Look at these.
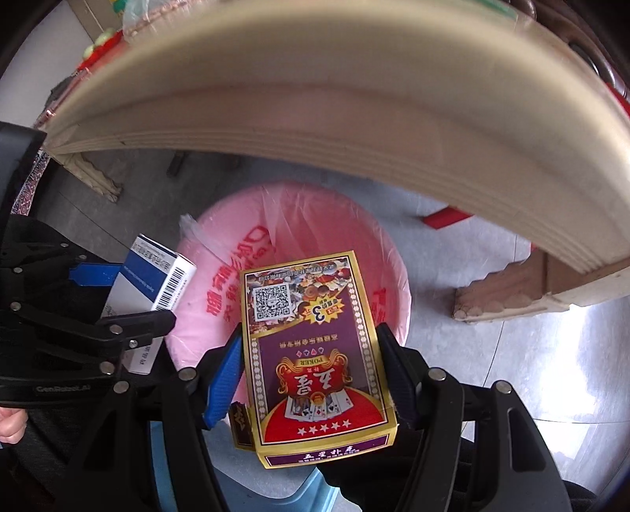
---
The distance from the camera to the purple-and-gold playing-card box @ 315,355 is 0.097 m.
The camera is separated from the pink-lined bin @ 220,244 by 0.285 m.
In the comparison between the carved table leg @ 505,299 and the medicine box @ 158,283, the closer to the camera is the medicine box.
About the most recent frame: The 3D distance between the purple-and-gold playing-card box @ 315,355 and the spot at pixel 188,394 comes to 0.053 m.
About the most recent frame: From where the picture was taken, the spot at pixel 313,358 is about 0.096 m away.
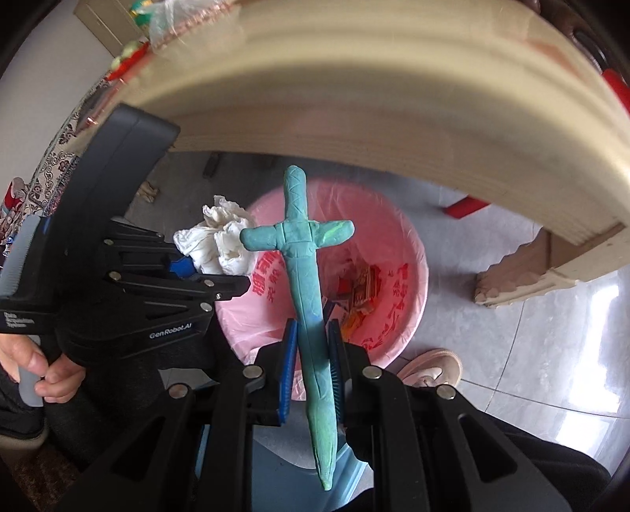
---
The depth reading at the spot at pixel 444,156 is 0.129 m.
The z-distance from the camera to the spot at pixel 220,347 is 0.352 m.
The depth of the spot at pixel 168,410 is 0.053 m.
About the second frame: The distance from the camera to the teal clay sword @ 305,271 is 0.127 m.
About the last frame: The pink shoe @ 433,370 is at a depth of 0.371 m.
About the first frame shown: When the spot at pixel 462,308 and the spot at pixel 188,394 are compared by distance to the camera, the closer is the spot at pixel 188,394.
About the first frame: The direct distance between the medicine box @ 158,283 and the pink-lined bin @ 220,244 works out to 0.164 m.
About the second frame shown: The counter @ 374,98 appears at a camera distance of 0.104 m.
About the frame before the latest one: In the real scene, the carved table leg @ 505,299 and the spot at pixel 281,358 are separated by 0.317 m, point to point.
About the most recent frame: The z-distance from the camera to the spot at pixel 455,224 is 0.495 m.
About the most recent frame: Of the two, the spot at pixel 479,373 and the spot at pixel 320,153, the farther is the spot at pixel 479,373.
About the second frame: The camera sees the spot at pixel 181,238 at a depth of 0.163 m.
